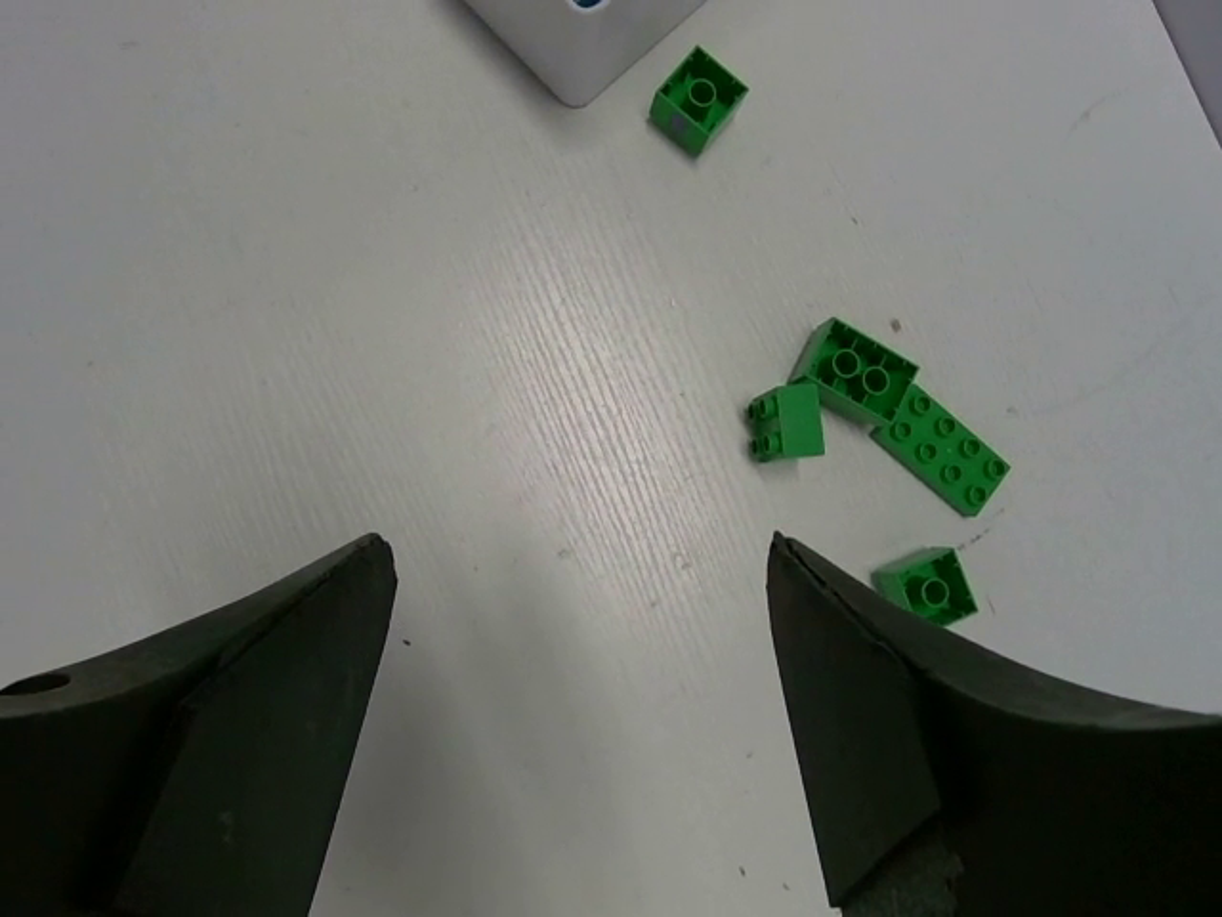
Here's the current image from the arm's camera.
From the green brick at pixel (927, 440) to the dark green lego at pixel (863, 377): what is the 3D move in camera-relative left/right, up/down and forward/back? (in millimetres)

left 35 millimetres; up 28 millimetres; back 14 millimetres

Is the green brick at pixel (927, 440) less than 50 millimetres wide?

yes

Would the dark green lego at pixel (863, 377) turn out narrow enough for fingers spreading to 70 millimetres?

yes

